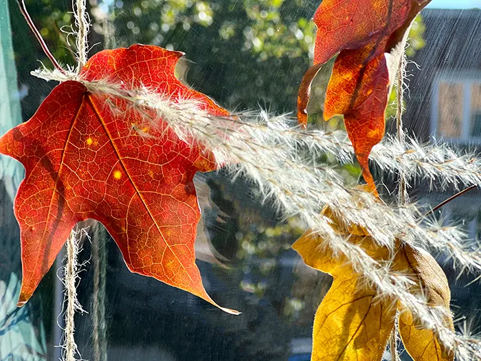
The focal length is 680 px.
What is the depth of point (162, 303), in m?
0.334
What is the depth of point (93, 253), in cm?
33.3
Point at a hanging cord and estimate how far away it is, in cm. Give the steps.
Pixel: (400, 124)
Opposite edges: (403, 49), (403, 203)
Size in the image = 203 - 49 = 154 px
Real size ≈ 6.7 cm
Distance = focal length * real size / size in the image = 680 * 6.7 / 154 = 29.6 cm
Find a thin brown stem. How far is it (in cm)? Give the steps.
Pixel: (451, 199)
Opposite edges: (424, 215), (476, 184)
Size in the image = sqrt((476 - 424)^2 + (215 - 184)^2) = 61 px
Real size ≈ 2.5 cm
Distance = focal length * real size / size in the image = 680 * 2.5 / 61 = 27.9 cm
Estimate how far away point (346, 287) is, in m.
0.280
